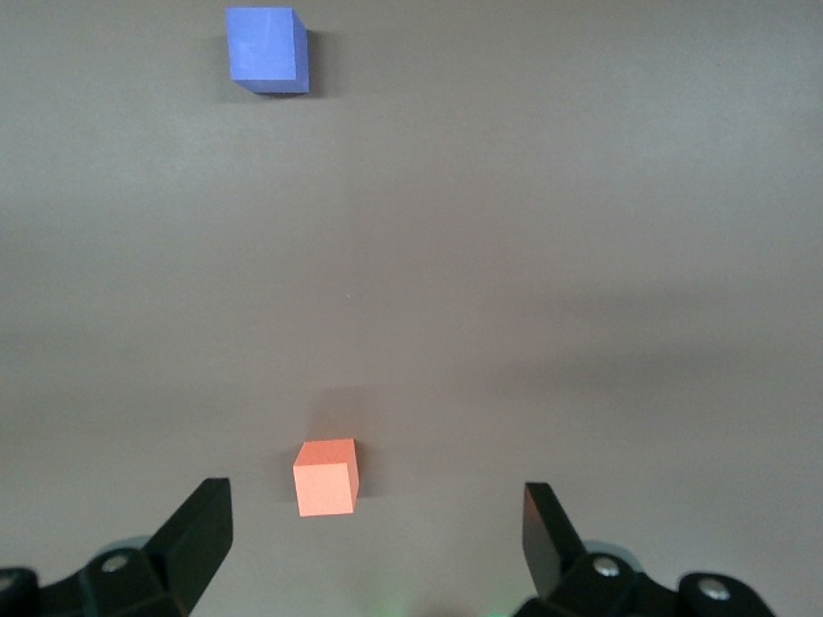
Estimate depth: the blue block seen at column 266, row 37. I need it in m. about 0.444m
Q: Based on the wrist camera image, which vertical direction must the end effector shift to point directly at the blue block seen at column 266, row 37? up
If the gripper were to line up with the blue block seen at column 266, row 37, would it shift left or right? left
